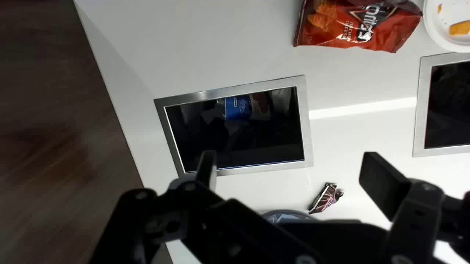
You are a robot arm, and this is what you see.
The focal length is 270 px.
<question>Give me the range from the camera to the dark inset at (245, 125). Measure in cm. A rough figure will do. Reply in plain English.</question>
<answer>The z-distance from the camera to the dark inset at (245, 125) is 53 cm.</answer>
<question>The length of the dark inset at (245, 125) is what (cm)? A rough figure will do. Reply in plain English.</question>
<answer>From one end to the other, the dark inset at (245, 125) is roughly 25 cm.</answer>
